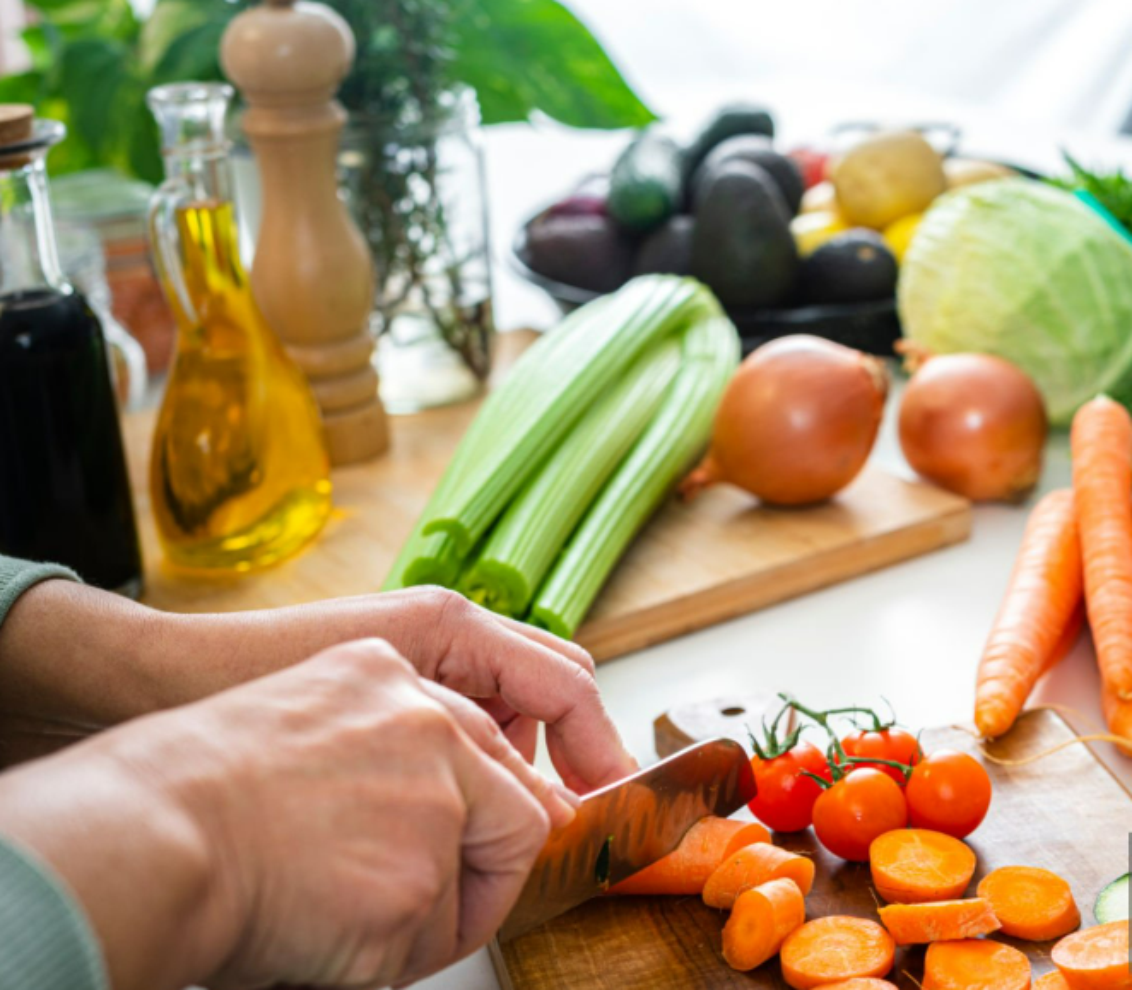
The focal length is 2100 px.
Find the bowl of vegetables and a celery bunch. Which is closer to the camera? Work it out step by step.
Bowl of vegetables: pixel (754, 224), depth ≈ 110.4 cm
Celery bunch: pixel (577, 453), depth ≈ 96.5 cm
Depths: 96.5 < 110.4
Closer: celery bunch
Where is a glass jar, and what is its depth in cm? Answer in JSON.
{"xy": [424, 248], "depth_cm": 111.6}
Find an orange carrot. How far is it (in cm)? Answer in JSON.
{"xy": [1031, 614], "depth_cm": 87.9}
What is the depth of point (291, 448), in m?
0.968
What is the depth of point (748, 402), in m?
0.977
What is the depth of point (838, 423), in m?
0.968
